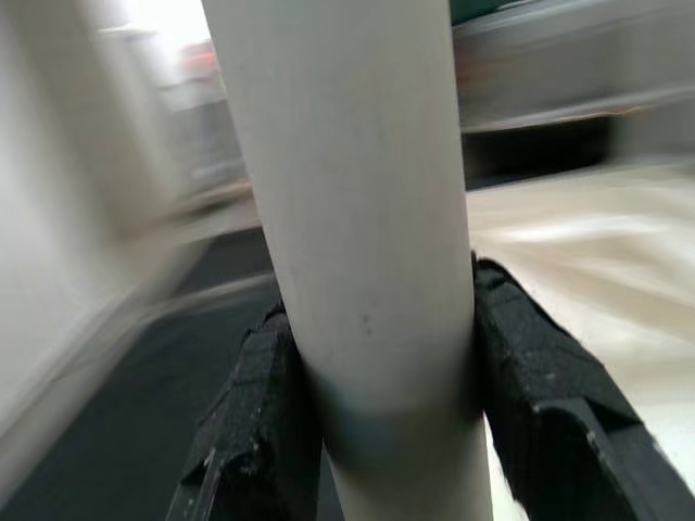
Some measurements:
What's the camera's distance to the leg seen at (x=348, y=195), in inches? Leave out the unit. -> 2.4
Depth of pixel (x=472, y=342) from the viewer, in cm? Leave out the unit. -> 7.4
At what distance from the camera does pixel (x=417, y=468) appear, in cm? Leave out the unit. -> 7.6
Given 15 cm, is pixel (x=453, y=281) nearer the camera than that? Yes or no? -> Yes
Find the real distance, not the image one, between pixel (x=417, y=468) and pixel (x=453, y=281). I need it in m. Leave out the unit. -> 0.035
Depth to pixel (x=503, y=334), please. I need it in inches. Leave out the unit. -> 2.7
